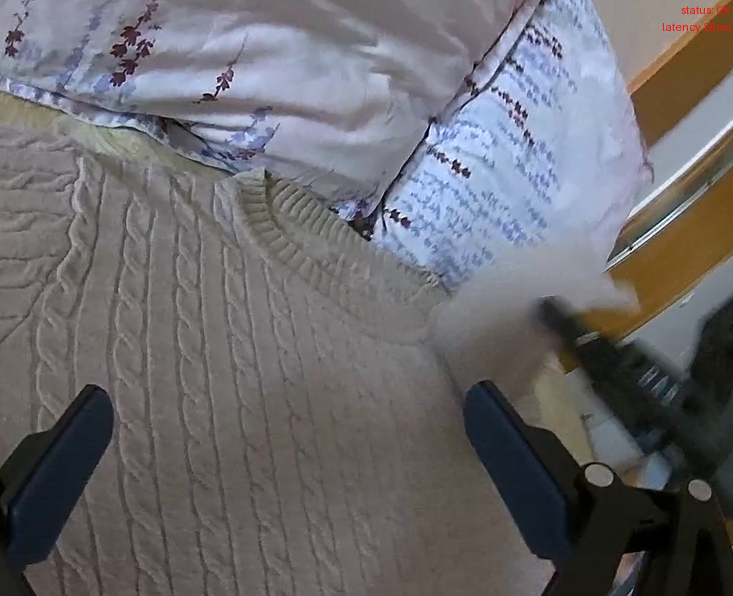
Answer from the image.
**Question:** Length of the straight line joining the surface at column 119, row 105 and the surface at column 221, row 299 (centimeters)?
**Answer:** 12.8

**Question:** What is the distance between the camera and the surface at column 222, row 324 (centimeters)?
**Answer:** 19.2

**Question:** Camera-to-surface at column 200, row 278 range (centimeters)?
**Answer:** 19.5

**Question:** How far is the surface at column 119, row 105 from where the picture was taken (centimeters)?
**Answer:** 19.2

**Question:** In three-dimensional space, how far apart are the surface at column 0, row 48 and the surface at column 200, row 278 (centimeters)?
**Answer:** 16.9

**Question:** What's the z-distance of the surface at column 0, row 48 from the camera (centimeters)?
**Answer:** 12.5

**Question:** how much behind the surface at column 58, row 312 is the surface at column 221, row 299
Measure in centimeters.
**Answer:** 7.1

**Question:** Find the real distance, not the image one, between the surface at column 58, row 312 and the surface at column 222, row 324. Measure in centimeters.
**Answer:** 7.9

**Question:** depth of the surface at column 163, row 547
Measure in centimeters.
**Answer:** 11.5

